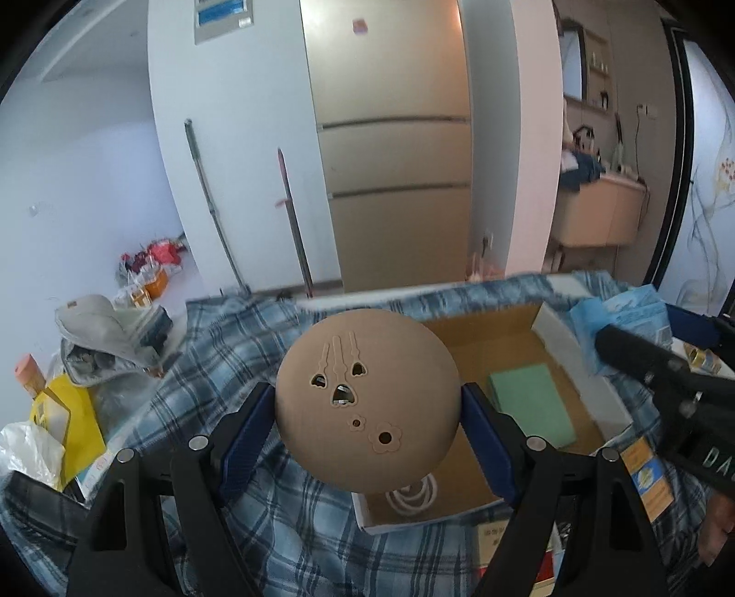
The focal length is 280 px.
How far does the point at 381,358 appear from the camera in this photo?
0.370 ft

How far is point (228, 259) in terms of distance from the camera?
60.46 inches

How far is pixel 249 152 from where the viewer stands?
118.3cm

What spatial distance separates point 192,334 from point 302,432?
0.283 m

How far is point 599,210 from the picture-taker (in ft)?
3.332

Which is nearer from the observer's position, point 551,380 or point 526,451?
point 526,451

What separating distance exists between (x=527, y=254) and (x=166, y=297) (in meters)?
2.543

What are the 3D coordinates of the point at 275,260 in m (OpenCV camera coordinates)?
(-0.541, -0.291, 1.593)

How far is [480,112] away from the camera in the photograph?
107.5 cm

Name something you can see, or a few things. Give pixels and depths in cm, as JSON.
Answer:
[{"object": "plaid cloth", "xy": [257, 519], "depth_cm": 17.0}, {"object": "tan ball", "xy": [368, 400], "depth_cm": 10.4}]

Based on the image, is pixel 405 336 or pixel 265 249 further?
pixel 265 249

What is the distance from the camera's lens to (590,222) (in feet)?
3.503

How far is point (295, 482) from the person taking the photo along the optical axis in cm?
19.7

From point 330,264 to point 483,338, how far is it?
4.639 feet

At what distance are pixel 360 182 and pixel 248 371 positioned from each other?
0.796 m

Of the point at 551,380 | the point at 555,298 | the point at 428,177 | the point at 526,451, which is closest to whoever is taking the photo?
the point at 526,451

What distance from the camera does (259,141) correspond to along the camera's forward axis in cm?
115.7

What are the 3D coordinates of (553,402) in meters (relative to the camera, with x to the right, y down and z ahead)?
(0.179, 0.089, 0.219)
